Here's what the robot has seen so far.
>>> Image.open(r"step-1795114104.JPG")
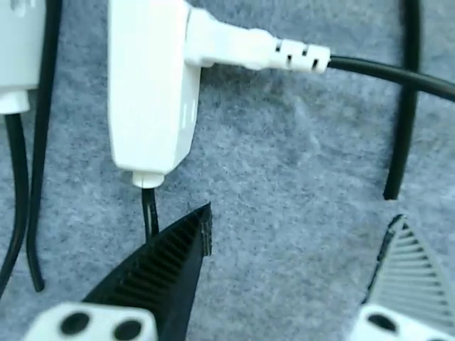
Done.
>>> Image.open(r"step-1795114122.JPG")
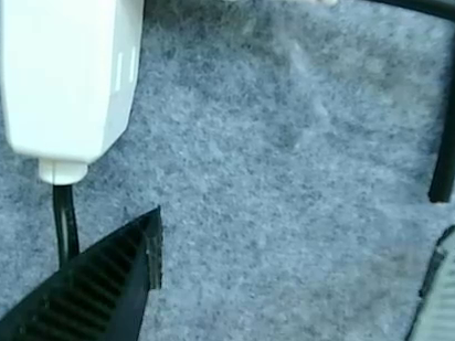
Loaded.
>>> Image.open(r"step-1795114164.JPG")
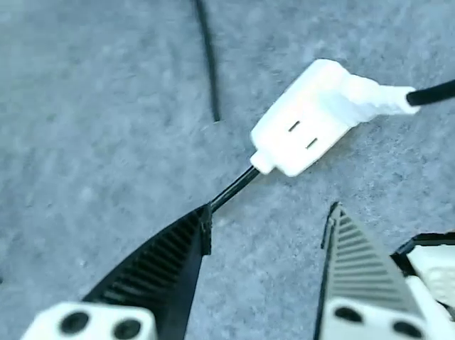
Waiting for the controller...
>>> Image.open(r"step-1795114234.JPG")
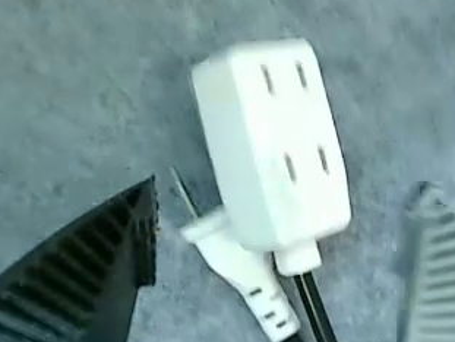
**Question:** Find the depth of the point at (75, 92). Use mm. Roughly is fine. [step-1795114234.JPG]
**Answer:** 183

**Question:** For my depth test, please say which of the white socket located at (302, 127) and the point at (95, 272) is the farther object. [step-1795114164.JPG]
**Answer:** point at (95, 272)

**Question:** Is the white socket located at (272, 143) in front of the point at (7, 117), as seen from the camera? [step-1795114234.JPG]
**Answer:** yes

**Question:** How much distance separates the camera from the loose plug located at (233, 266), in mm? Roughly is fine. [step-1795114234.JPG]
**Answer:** 174

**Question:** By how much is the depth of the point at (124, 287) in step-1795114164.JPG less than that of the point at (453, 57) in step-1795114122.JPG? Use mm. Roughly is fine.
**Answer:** 24

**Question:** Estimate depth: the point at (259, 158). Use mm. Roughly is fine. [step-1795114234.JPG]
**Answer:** 151

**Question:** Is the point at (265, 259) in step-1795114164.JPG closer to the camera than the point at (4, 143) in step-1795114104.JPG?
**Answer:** no

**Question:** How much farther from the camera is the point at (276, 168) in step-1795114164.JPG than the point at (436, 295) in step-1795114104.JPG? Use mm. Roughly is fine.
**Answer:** 89

